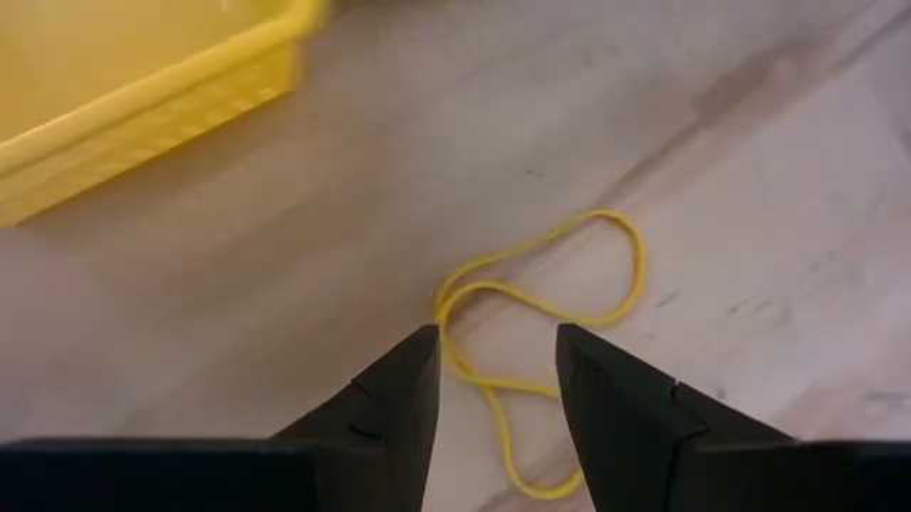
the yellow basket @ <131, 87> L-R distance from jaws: 0.06 meters left.
